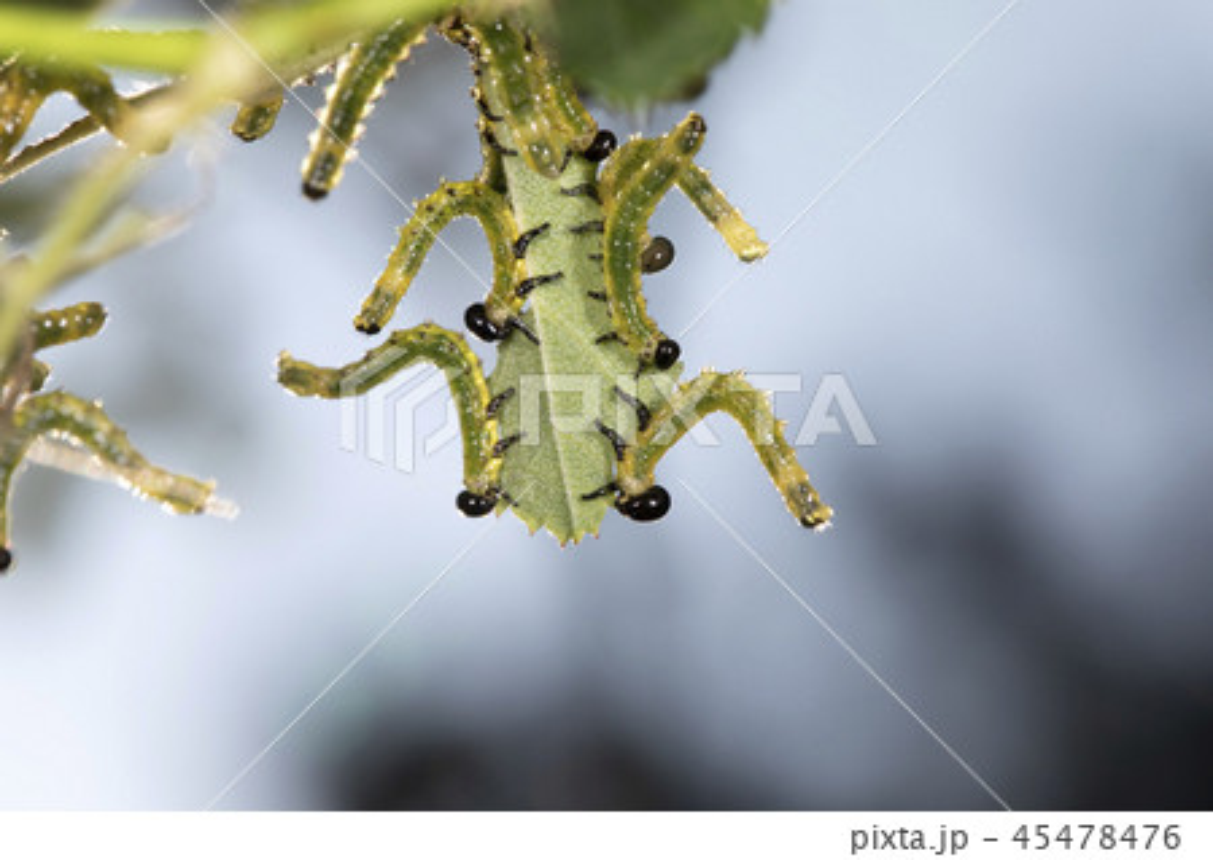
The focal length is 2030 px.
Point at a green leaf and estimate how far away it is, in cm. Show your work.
Location: (564, 367)
Opposite edges: (564, 173), (570, 540)
Size in pixels = √((570 - 564)² + (540 - 173)²) = 367 px
Physical size ≈ 2.1 cm
Depth = focal length · physical size / size in pixels = 2030 · 2.1 / 367 = 11.6 cm
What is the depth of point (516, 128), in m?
0.110
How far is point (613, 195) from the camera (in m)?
0.114
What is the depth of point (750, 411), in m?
0.123
